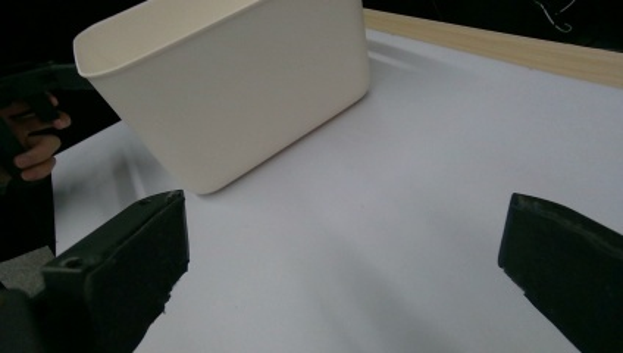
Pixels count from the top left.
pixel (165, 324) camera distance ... 9.4 inches
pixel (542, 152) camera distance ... 9.9 inches
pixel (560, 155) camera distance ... 9.6 inches
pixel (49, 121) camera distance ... 13.3 inches
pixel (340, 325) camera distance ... 8.0 inches
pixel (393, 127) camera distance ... 12.6 inches
